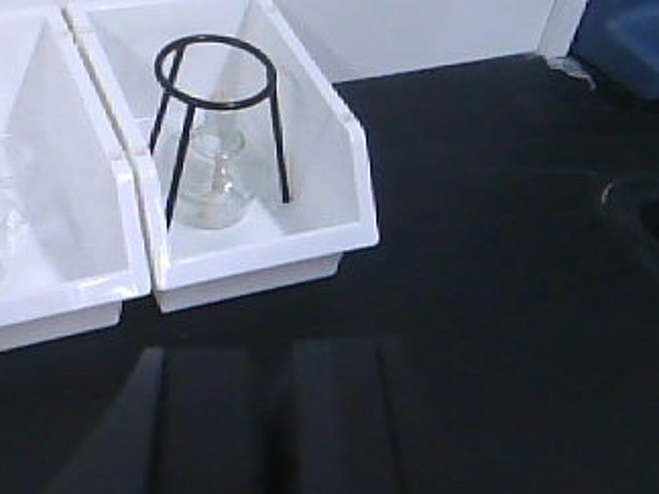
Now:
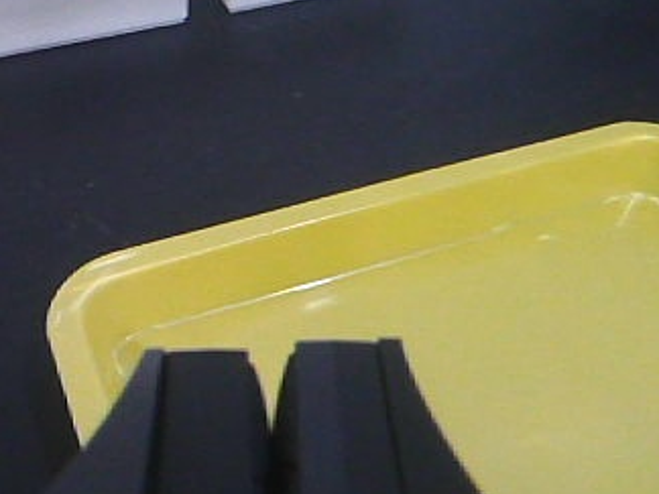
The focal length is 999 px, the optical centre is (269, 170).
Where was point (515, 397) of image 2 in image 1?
out of view
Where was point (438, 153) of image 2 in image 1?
out of view
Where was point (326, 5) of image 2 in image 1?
[256, 308]
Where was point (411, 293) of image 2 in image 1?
out of view
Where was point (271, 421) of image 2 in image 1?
on the gripper
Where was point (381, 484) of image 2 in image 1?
on the gripper
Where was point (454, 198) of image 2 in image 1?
out of view
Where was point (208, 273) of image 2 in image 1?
out of view
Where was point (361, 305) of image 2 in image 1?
out of view
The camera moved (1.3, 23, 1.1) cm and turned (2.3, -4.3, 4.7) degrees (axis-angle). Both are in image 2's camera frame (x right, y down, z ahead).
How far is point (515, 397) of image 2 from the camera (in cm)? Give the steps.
Match in image 1: out of view, so can't triangulate
Estimated depth: about 41.5 cm
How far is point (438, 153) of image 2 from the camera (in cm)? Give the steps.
Match in image 1: out of view, so can't triangulate
Estimated depth: about 54.4 cm
